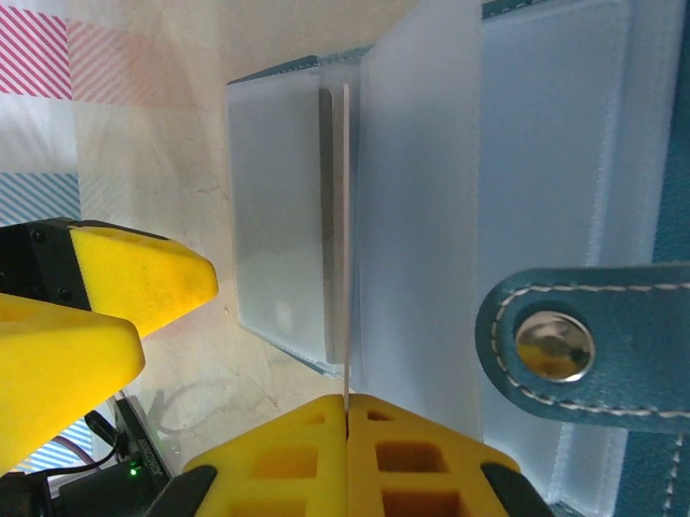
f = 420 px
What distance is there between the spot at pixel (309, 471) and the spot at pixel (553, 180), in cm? 6.8 cm
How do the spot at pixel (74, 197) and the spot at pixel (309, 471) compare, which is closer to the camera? the spot at pixel (309, 471)
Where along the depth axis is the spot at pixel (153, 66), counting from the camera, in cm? 25.1 cm
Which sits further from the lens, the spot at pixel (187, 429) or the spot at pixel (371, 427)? the spot at pixel (187, 429)
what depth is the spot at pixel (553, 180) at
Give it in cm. 7.8 cm
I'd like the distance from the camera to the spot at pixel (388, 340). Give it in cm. 11.8 cm
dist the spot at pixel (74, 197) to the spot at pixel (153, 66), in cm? 36.8 cm
